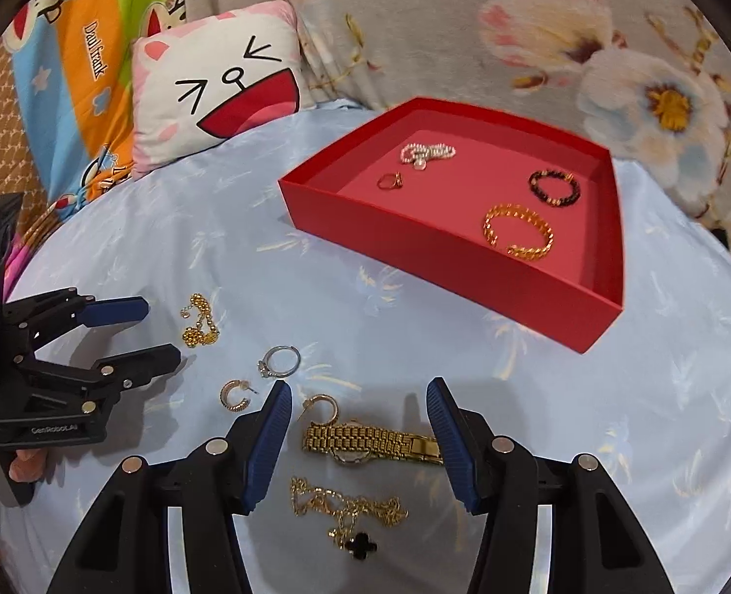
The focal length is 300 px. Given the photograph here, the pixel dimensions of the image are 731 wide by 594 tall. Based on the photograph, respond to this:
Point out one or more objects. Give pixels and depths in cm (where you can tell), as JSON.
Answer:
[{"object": "cat-face pillow", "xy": [221, 95], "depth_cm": 39.0}, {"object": "red box", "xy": [432, 257], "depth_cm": 17.7}, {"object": "gold watch", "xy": [373, 444], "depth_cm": 12.7}, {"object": "silver ring", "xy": [282, 361]}, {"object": "gold cuff", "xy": [519, 231], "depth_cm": 21.9}, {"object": "clover necklace", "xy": [348, 512]}]

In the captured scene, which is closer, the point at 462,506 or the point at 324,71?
the point at 462,506

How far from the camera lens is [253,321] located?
0.183m

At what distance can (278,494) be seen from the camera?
114 millimetres

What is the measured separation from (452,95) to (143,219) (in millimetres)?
474

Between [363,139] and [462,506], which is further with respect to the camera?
[363,139]

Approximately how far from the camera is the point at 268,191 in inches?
11.81

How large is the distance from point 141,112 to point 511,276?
24.50 inches

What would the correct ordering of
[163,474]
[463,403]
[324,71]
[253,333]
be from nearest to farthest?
[163,474]
[463,403]
[253,333]
[324,71]

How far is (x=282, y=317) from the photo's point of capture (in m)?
0.184

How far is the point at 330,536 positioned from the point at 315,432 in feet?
0.168

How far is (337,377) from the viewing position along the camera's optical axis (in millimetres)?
155

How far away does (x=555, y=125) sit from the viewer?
313 mm

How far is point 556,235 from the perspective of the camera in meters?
0.213

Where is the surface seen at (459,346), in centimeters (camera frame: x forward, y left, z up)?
(16.4, -5.3, -2.7)

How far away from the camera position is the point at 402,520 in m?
0.105

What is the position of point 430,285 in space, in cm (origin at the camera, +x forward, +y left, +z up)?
(19.5, -4.2, 0.7)

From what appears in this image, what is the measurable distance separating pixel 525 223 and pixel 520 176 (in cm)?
8.1
